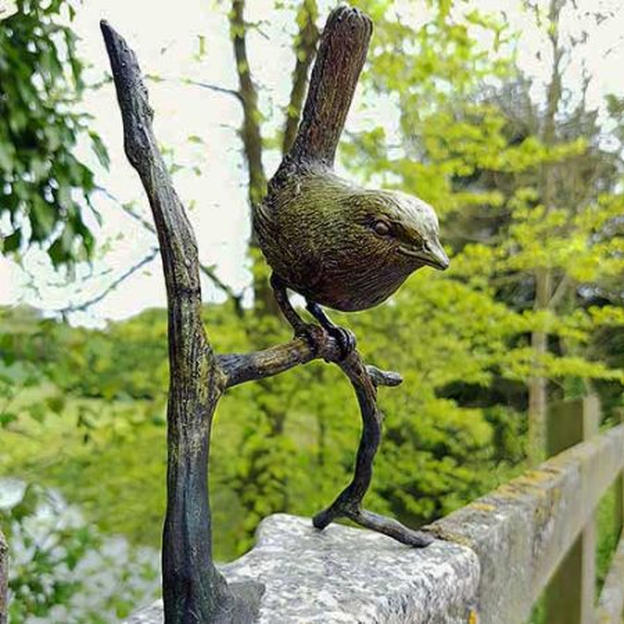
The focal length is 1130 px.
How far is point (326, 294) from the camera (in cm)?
47.5
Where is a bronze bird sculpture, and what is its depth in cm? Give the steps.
Pixel: (341, 243)
Edges: (255, 232), (447, 257)
Apparent span = √((447 − 255)² + (257 − 232)²) = 194 px
Real span ≈ 8.0 cm
Depth = focal length × real span / apparent span = 1130 × 8.0 / 194 = 46.6 cm
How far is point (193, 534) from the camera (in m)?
0.421
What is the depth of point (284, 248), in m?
0.477
